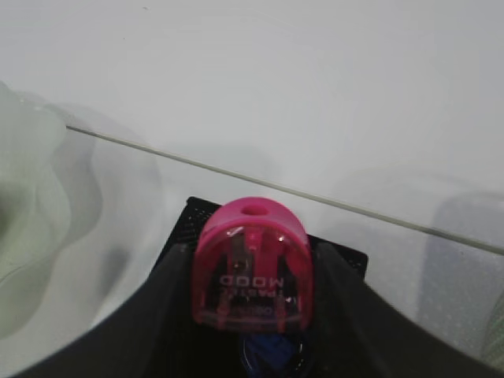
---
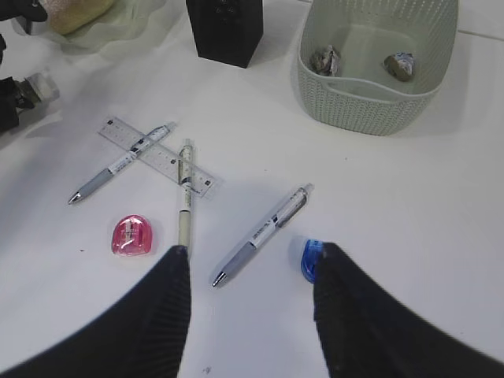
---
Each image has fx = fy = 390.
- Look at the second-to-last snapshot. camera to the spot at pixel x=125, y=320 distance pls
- Approximately 7.7 cm.
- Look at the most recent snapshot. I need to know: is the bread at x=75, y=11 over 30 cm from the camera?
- Yes
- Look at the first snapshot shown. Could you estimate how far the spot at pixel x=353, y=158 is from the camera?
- Maybe 29.5 cm.
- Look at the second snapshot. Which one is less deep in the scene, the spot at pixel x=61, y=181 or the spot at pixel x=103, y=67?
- That would be the spot at pixel x=61, y=181.
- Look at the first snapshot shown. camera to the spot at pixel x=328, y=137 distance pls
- 30.6 cm or so.
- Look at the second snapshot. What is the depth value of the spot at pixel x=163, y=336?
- Close to 8.6 cm.
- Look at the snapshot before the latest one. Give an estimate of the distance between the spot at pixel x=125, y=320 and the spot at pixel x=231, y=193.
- Around 20.4 cm, point to point.
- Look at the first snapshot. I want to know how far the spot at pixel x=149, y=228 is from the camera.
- I'd estimate 26.5 cm.
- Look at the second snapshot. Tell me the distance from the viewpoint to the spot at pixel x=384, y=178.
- It's 43.3 cm away.
